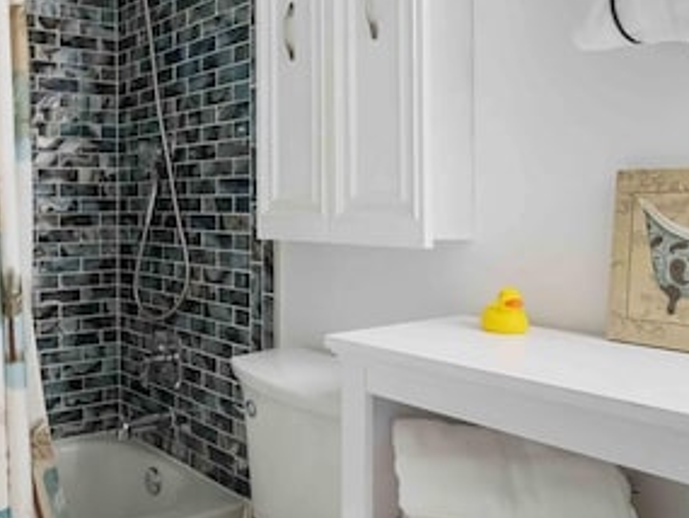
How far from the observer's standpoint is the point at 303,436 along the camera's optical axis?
158 cm

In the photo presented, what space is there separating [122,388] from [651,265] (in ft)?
6.11

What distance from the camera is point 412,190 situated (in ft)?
4.75

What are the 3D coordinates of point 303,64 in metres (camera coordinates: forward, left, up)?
(1.64, 0.10, 0.43)

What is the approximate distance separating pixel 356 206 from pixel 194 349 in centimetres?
92

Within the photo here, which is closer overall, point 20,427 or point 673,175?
point 673,175

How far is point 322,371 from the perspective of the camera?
1669mm

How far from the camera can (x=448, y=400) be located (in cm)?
115

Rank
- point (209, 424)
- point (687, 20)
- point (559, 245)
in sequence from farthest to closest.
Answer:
point (209, 424)
point (559, 245)
point (687, 20)

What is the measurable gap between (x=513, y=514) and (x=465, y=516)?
69 mm

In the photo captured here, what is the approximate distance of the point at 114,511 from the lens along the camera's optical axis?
7.78 ft

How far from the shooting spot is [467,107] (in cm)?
150

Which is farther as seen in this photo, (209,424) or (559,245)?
(209,424)

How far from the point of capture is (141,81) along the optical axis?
240 centimetres

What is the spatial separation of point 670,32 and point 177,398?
66.2 inches

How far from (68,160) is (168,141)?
1.33 ft

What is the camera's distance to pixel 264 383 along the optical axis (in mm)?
1617

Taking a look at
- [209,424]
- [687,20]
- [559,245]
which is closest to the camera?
[687,20]

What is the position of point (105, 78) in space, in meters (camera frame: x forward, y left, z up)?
(2.48, 0.84, 0.64)

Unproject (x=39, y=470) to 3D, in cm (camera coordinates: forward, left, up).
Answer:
(161, 70, -49)

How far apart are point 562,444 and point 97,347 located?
186 centimetres

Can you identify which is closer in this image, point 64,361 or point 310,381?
point 310,381

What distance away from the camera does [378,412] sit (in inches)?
51.6
